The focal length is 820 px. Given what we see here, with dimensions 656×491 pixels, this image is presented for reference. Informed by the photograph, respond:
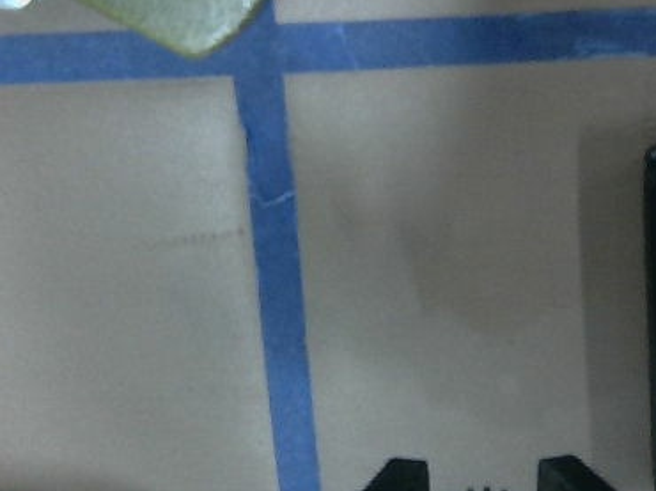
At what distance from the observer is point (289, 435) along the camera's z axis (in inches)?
7.77

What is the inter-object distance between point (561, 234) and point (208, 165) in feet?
0.251

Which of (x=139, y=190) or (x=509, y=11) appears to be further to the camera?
(x=139, y=190)

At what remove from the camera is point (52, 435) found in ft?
0.666

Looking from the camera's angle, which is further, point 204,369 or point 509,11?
point 204,369

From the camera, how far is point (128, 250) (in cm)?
18.4

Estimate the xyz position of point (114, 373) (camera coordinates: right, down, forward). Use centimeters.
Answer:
(-4.8, 2.9, 19.6)

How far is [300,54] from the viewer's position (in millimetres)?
165

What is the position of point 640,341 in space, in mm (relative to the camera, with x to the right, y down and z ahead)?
(70, 22, 181)

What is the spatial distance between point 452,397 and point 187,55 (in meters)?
0.096

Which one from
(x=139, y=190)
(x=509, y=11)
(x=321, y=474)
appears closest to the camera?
(x=509, y=11)

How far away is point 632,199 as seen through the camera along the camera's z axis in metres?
0.169

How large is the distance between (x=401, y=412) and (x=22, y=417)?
0.088 m

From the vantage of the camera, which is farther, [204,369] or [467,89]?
[204,369]

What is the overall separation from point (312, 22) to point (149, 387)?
0.301ft

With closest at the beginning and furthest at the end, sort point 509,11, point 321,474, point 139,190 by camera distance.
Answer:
point 509,11 → point 139,190 → point 321,474

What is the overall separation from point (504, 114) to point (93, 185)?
88mm

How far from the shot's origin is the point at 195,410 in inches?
7.76

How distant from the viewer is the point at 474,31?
0.526 ft

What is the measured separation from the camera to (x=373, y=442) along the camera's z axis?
0.196 m

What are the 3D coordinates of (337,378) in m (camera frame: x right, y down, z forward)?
(0.002, 0.030, 0.191)

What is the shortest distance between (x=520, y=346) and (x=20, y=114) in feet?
0.386

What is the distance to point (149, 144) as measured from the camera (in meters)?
0.175
